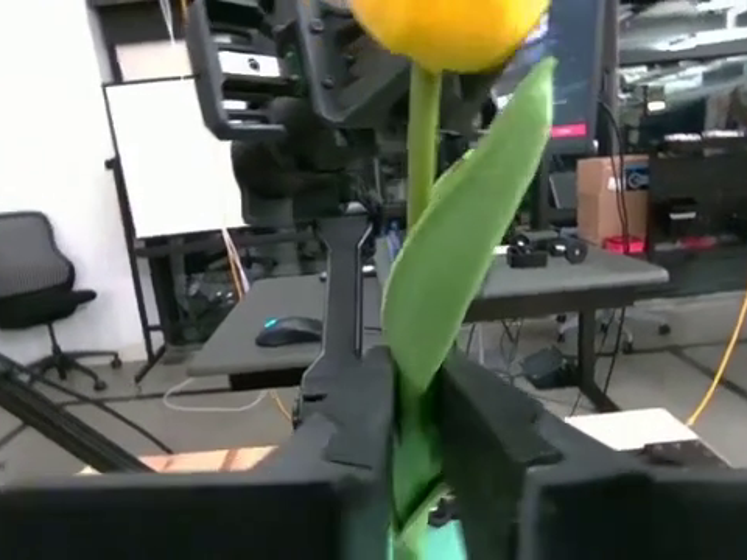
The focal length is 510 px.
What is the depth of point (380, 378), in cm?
8.5
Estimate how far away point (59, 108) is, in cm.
307.2
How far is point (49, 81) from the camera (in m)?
3.041
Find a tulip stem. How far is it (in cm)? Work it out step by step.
Location: (420, 156)
Opposite edges: (417, 220), (427, 71)
Size in the image = sqrt((427 - 417)^2 + (220 - 71)^2) = 149 px
True size ≈ 2.7 cm
Distance = focal length * true size / size in the image = 510 * 2.7 / 149 = 9.2 cm
